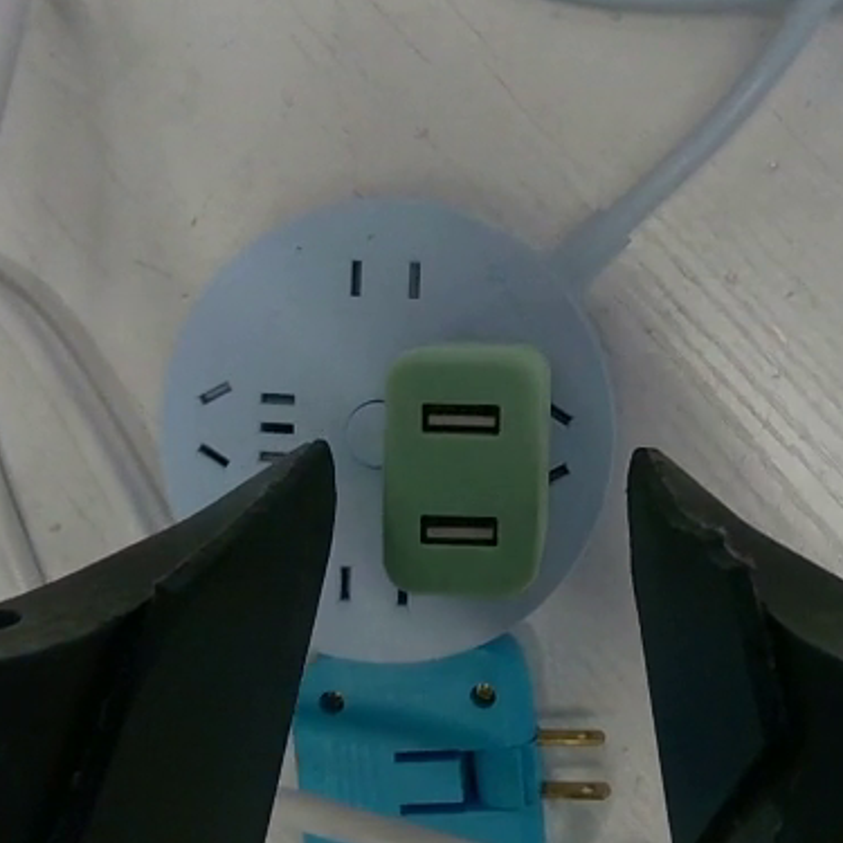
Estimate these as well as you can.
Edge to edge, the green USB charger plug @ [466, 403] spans 1 inch.
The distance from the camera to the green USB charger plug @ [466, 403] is 6 inches.
